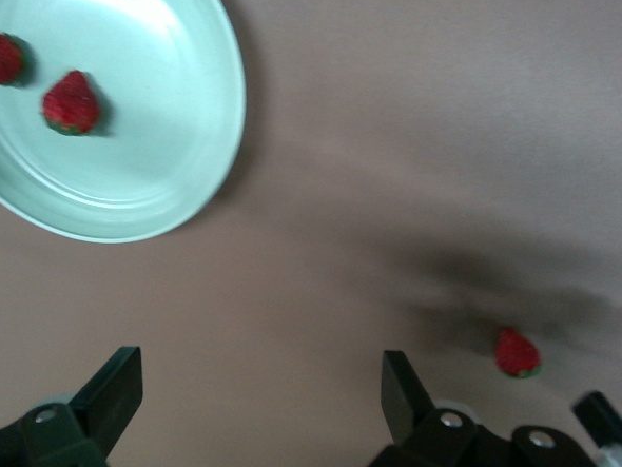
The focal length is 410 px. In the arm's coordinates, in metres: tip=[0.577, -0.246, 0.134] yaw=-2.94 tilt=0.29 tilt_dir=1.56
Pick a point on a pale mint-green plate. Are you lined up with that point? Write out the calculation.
Pale mint-green plate: at (142, 24)
Spot straight below the gripper: (284, 235)
Error right in the picture ≈ -0.082 m
Error up in the picture ≈ 0.140 m
Picture right, in the arm's axes = (cos(yaw), sin(yaw)) = (cos(-2.94), sin(-2.94)) = (-0.980, -0.200)
Picture up, in the arm's axes = (-sin(yaw), cos(yaw)) = (0.200, -0.980)
Move = error right × picture right + error up × picture up = -0.082 × (-0.980, -0.200) + 0.140 × (0.200, -0.980) = (0.108, -0.121) m
New position = tip + move = (0.577, -0.246) + (0.108, -0.121) = (0.685, -0.367) m
Distance to move = √(0.108² + (-0.121)²) = 0.162 m
Lined up (within 0.02 m)? 0.162 ≥ 0.02, so no
